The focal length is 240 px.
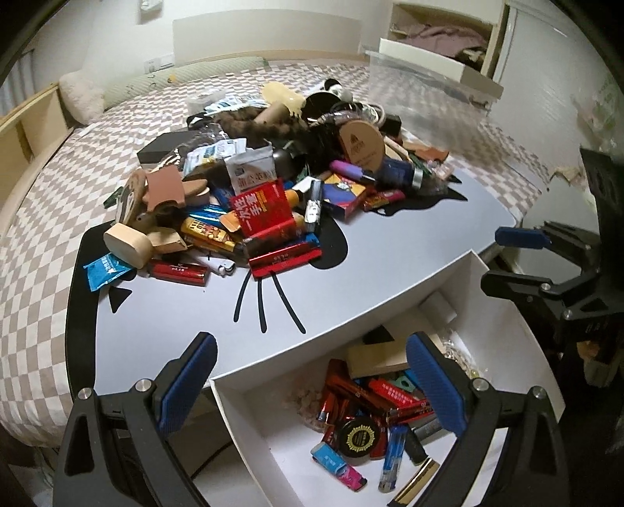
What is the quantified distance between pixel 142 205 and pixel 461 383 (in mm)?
341

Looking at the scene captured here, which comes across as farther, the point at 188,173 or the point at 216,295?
the point at 188,173

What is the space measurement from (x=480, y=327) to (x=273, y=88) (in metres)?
0.587

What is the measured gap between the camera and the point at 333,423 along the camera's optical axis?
20.9cm

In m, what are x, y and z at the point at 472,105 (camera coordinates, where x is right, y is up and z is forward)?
(0.404, 0.400, 0.390)

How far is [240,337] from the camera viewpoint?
0.215 meters

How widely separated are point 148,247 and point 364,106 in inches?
19.50

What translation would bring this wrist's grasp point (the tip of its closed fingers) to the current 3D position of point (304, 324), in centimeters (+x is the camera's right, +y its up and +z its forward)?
(-0.5, -2.1, 9.8)

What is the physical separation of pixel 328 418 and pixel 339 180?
0.307 metres

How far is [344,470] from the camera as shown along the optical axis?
0.181 meters

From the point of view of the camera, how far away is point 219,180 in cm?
29.9

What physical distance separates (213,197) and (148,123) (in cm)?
57.1

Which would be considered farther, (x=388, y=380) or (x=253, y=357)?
(x=388, y=380)

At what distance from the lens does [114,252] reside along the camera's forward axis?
0.772 ft

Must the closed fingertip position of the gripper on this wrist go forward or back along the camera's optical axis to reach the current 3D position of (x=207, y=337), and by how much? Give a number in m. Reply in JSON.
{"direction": "back", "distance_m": 0.031}

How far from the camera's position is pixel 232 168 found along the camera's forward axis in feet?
0.860

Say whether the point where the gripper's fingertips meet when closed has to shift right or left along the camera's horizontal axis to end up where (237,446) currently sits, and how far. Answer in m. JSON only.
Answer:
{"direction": "left", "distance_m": 0.047}

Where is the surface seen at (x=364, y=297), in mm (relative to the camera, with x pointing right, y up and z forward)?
(58, -32, 249)

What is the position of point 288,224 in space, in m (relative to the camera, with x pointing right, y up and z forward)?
(-0.024, 0.048, 0.268)

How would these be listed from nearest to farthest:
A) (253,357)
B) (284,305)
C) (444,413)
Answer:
(444,413), (253,357), (284,305)

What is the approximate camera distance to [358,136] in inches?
12.92

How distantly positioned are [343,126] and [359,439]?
427 millimetres

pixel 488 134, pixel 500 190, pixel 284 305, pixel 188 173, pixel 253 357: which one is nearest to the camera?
pixel 253 357

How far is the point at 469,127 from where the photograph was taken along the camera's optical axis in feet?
1.529

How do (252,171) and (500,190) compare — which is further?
(500,190)

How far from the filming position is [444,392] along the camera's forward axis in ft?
0.227

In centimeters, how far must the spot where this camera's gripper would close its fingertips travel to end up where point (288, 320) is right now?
10.3
